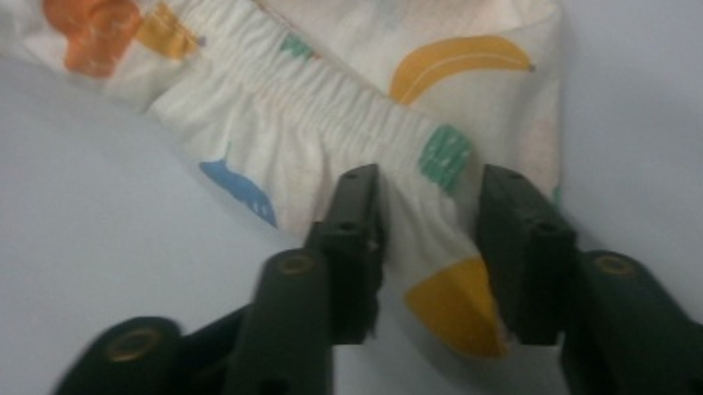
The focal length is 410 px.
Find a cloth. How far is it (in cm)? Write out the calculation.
Position in the image: (144, 27)
Edge pixels: (226, 189), (318, 49)
Size in pixels = sqrt((318 - 226)**2 + (189 - 49)**2) = 168 px
Actual size ~ 4.3 cm
Depth = focal length * actual size / size in pixels = 410 * 4.3 / 168 = 10.5 cm
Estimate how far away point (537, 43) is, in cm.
9.6
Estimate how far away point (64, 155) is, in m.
0.137
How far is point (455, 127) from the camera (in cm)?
9.3
